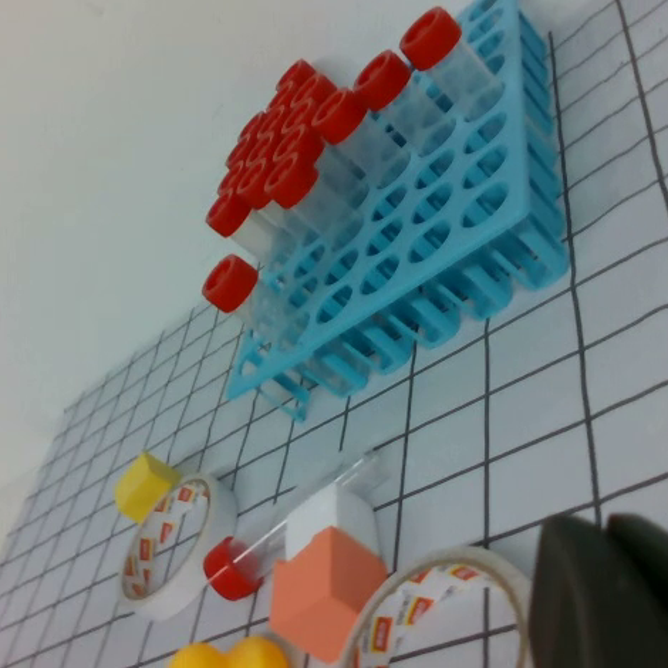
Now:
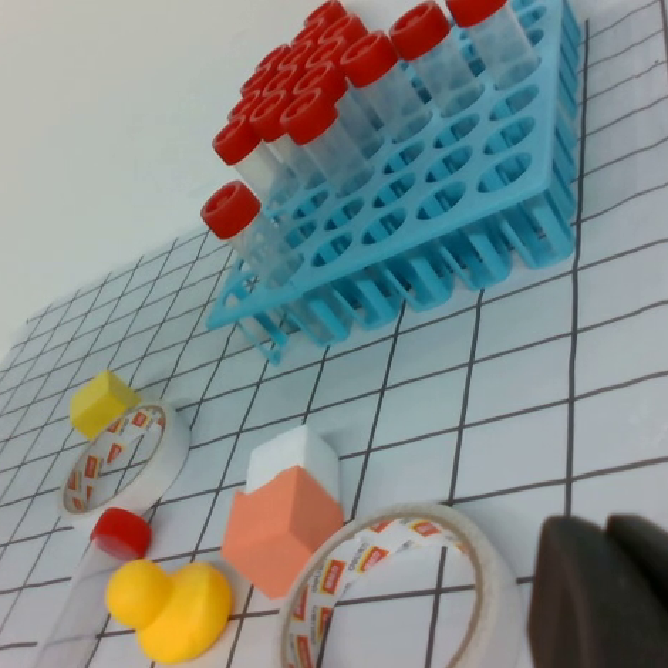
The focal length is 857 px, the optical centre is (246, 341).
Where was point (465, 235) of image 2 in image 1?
[459, 270]
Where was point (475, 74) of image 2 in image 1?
[444, 110]
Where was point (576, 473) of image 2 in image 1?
[603, 495]
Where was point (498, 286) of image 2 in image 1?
[502, 313]
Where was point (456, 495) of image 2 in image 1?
[491, 532]
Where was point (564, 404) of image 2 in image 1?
[582, 424]
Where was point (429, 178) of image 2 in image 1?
[417, 219]
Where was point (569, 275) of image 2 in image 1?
[568, 292]
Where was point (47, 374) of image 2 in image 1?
[90, 461]
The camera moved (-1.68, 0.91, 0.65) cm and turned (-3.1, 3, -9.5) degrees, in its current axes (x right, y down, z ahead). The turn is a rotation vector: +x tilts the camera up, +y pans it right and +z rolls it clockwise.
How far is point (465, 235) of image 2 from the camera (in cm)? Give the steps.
Same point in image 1: (459, 270)
Lens distortion: small
Corrected for the turn = (459, 270) rotated by (3.1, -3, 9.5) degrees = (426, 257)
Disparity in x = 426 - 465 = -39 px
Pixels from centre = 426 - 246 = 180 px
Depth = (focal length * move right - pixels from centre * move ahead) / disparity = (857 * (-1.68) - 180 * 0.65) / (-39) = (-1439.76 - 117) / (-39) = -1556.76 / (-39) = 39.9 cm
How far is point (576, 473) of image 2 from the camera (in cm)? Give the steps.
Same point in image 1: (603, 495)
Lens distortion: small
Corrected for the turn = (603, 495) rotated by (3.1, -3, 9.5) degrees = (523, 497)
Disparity in x = 523 - 576 = -53 px
Pixels from centre = 523 - 246 = 277 px
Depth = (focal length * move right - pixels from centre * move ahead) / disparity = (857 * (-1.68) - 277 * 0.65) / (-53) = (-1439.76 - 180.05) / (-53) = -1619.81 / (-53) = 30.6 cm
